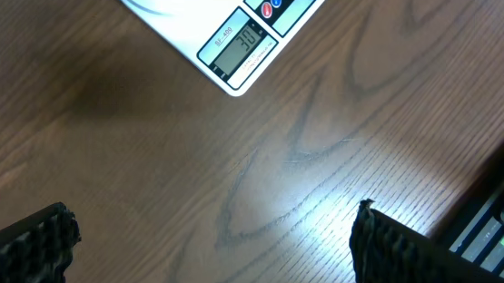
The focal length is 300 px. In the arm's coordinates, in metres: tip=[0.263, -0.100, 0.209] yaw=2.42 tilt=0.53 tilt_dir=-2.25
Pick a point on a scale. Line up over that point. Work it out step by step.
Scale: at (230, 19)
Spot straight below the gripper: (219, 168)
Offset right in the picture ≈ 0.010 m
Offset up in the picture ≈ 0.150 m
Picture right, in the arm's axes = (cos(yaw), sin(yaw)) = (cos(2.42), sin(2.42)) = (-0.751, 0.661)
Picture up, in the arm's axes = (-sin(yaw), cos(yaw)) = (-0.661, -0.751)
Move = offset right * picture right + offset up * picture up = 0.010 * (-0.751, 0.661) + 0.150 * (-0.661, -0.751) = (-0.107, -0.106) m
Target = tip + move = (0.263, -0.100) + (-0.107, -0.106) = (0.156, -0.206) m
Distance to move = sqrt((-0.107)^2 + (-0.106)^2) = 0.151 m
Already lined up (within 0.02 m)? 0.151 >= 0.02, so no
